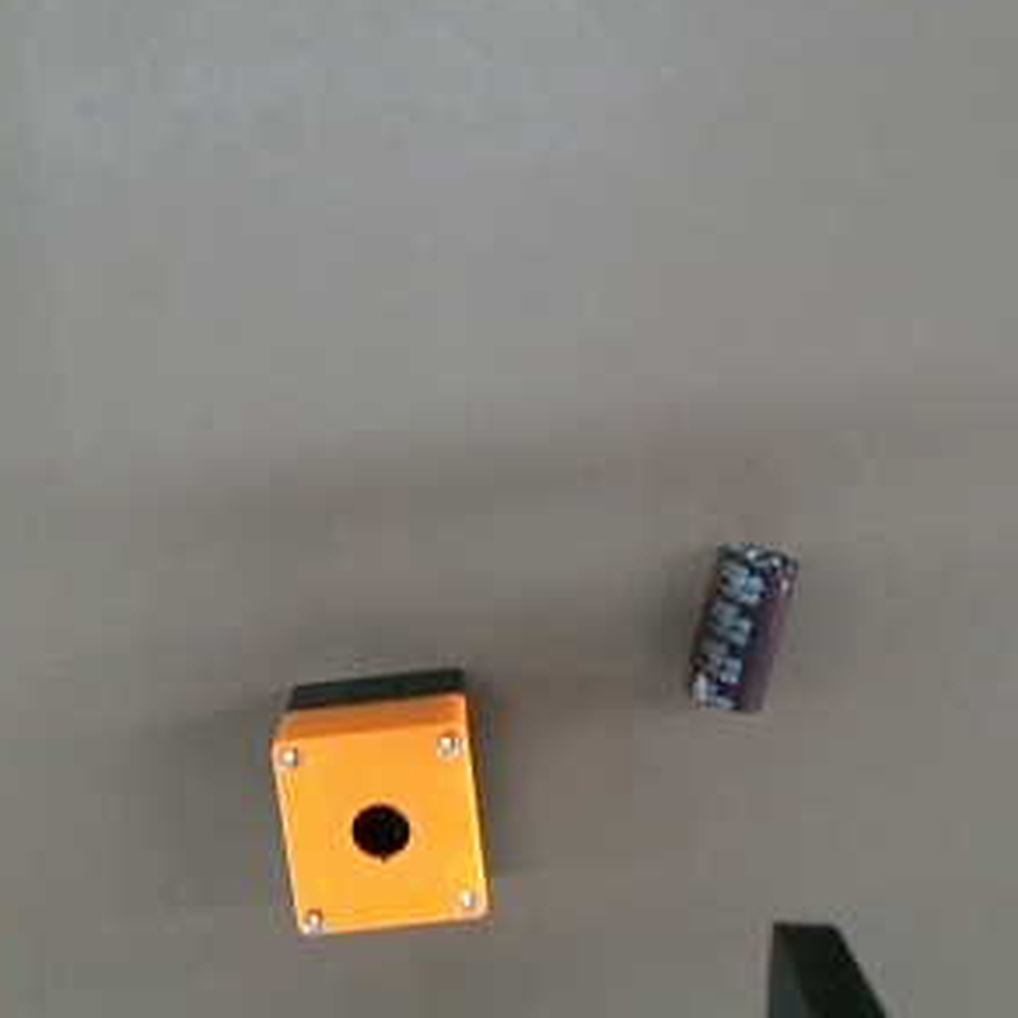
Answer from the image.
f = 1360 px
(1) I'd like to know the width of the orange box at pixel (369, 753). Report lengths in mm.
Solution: roughly 73 millimetres
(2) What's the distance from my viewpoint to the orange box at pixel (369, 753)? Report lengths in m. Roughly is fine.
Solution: The camera is 0.50 metres from the orange box at pixel (369, 753).
